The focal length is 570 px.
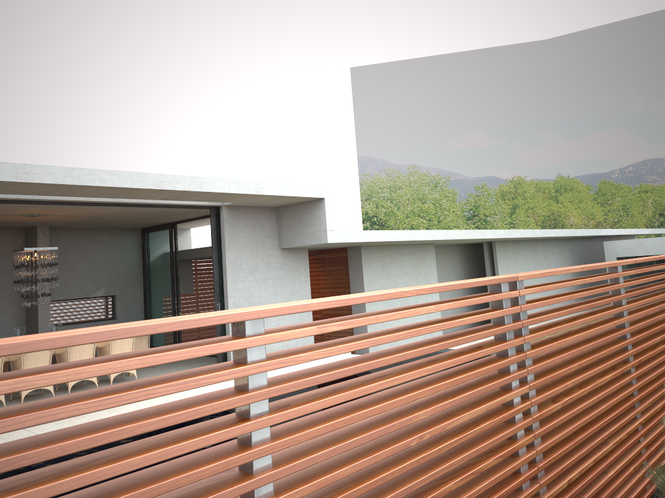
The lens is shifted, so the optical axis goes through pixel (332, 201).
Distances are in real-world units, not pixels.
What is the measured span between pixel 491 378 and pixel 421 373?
714mm

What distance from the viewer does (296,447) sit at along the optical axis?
6.75ft

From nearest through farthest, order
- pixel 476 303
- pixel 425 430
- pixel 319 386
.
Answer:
pixel 425 430, pixel 476 303, pixel 319 386

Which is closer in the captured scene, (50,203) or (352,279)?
(50,203)

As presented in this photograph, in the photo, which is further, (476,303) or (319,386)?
(319,386)

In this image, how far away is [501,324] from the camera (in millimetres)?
3121

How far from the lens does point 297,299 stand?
12.8 m

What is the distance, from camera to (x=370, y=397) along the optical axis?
237cm

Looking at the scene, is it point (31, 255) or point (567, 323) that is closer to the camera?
point (567, 323)

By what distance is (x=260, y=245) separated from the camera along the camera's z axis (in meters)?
12.2

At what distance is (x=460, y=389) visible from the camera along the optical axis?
2.78 m

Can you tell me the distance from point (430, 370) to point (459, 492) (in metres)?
0.62

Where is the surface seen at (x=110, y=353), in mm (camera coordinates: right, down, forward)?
(-4028, 2760, 10394)

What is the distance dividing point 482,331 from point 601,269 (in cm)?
2644

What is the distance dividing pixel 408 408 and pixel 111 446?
5.39 m

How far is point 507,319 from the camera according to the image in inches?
123

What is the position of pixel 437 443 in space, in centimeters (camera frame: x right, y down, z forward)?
(46, 107, 252)

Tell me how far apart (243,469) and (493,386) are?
1.49 meters

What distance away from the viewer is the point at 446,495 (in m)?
2.59

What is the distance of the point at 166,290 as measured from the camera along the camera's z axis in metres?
14.6

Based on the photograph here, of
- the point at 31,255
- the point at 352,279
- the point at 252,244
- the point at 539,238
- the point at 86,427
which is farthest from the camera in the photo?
the point at 539,238

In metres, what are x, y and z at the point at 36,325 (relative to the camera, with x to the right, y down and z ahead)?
(-6.55, 2.77, 12.71)

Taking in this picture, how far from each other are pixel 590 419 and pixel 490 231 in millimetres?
13126
